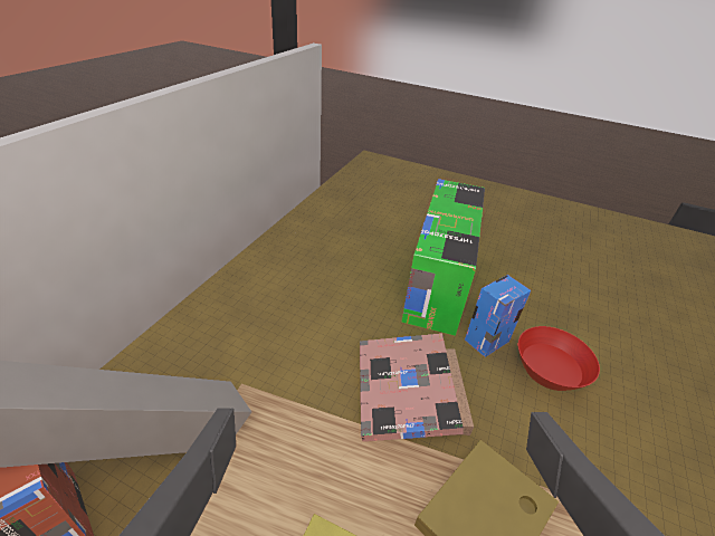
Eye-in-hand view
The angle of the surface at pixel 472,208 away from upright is 90°.
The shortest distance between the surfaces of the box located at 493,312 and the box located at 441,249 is 1.2 cm.
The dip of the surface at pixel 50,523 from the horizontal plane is 90°.
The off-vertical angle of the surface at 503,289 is 90°.
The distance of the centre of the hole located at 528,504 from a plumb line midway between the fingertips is 16.8 cm.
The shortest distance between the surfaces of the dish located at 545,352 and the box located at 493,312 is 1.1 cm.
